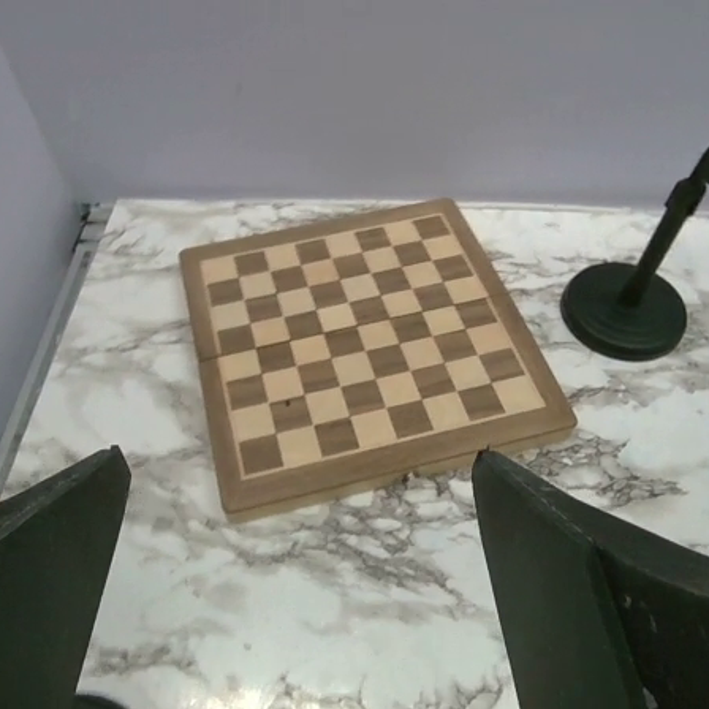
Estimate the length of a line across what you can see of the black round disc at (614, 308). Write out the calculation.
Real span: about 11.0 cm
Opposite edges: (565, 288), (682, 336)
Span in the image = sqrt((682 - 565)^2 + (336 - 288)^2) = 126 px
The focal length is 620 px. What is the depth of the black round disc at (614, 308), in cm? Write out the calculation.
Distance from the camera = focal length * real span / span in the image = 620 * 11.0 / 126 = 54.1 cm
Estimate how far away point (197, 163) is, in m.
0.67
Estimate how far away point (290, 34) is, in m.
0.55
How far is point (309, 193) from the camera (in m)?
0.69
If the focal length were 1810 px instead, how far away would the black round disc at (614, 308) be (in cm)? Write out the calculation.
Distance from the camera = focal length * real span / span in the image = 1810 * 11.0 / 126 = 158.0 cm
